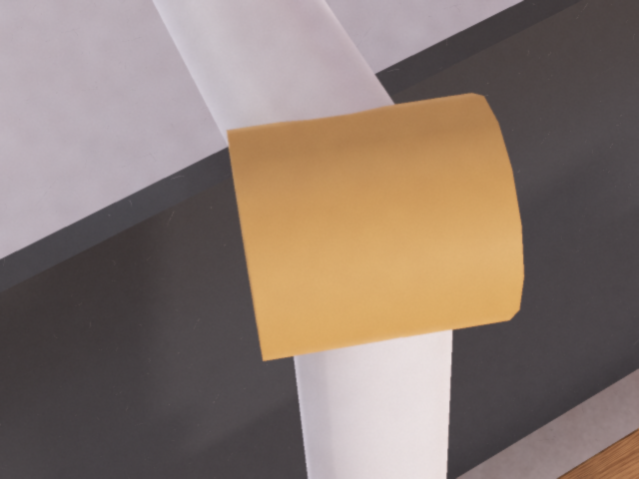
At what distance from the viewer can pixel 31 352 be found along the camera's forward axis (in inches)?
29.32

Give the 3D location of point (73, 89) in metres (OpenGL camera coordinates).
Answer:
(-0.437, 0.267, -2.081)

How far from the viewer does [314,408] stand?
487mm

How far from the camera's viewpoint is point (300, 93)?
1.437ft

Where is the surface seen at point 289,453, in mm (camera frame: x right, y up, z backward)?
(-31, -220, -1202)

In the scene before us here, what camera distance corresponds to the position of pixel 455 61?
0.744 metres

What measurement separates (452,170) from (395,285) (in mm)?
44

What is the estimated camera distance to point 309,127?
41.5 cm

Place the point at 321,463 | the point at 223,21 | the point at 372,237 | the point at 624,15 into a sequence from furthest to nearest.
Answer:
1. the point at 624,15
2. the point at 321,463
3. the point at 223,21
4. the point at 372,237

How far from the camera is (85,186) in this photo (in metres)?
1.985

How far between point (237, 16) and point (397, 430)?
18.0 cm

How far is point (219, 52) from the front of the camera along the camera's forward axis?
1.544 ft

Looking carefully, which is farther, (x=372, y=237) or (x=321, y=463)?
(x=321, y=463)

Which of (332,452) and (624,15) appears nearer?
(332,452)

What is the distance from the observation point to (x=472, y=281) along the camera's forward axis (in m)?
0.404

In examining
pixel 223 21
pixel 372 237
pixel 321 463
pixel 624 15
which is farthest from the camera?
pixel 624 15

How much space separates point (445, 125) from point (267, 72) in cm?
8.0

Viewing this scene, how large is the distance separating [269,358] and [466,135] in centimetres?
10.9

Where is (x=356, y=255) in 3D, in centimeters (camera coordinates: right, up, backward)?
(1.3, -0.6, -39.4)

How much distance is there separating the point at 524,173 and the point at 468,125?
550 mm

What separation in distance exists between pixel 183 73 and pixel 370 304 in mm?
1741

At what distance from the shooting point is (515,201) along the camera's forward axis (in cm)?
39.8

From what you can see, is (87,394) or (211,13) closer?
(211,13)
